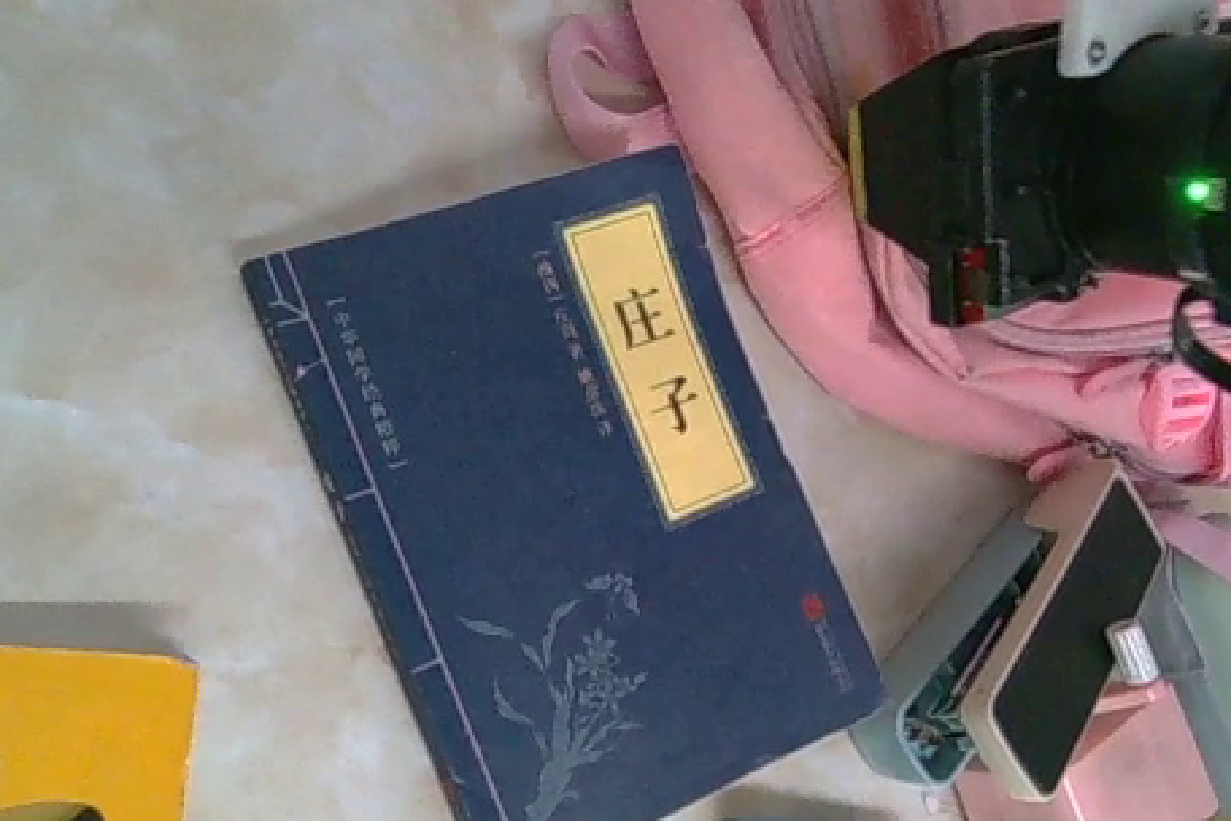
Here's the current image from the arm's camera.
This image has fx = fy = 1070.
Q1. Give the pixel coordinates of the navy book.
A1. column 549, row 511

